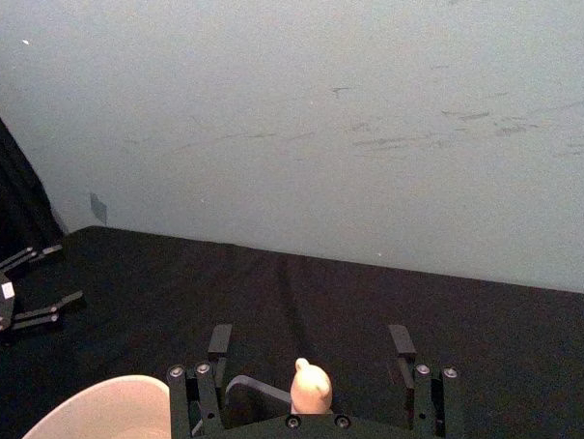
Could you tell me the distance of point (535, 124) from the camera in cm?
31.5

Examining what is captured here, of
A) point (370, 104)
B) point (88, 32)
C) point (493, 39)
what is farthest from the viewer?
point (88, 32)

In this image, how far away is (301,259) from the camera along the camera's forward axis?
519mm

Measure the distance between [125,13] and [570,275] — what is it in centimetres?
59.3

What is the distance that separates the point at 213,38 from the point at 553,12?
0.33 metres

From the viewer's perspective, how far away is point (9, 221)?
2.818 feet

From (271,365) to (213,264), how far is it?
0.22 m

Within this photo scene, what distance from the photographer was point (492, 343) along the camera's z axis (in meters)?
0.34

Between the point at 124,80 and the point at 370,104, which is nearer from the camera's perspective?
the point at 370,104

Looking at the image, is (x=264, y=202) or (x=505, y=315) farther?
(x=264, y=202)

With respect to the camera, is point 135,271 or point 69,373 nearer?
point 69,373

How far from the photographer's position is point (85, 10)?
519mm

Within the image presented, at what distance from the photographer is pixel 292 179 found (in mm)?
482

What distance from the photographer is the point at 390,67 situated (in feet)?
1.15

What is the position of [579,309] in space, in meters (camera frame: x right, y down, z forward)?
(0.261, 0.082, 0.342)

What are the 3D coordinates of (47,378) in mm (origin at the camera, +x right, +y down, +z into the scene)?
(-283, 184, 437)

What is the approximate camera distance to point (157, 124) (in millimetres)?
563

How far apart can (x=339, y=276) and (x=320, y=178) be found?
0.398 feet

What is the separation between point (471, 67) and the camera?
318 mm

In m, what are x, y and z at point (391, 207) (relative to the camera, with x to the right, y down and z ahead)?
(0.112, -0.014, 0.428)

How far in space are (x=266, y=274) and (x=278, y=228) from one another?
69 millimetres

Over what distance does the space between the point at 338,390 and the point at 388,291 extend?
0.433 ft

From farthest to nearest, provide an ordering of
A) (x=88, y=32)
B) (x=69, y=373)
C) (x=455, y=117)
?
1. (x=88, y=32)
2. (x=69, y=373)
3. (x=455, y=117)
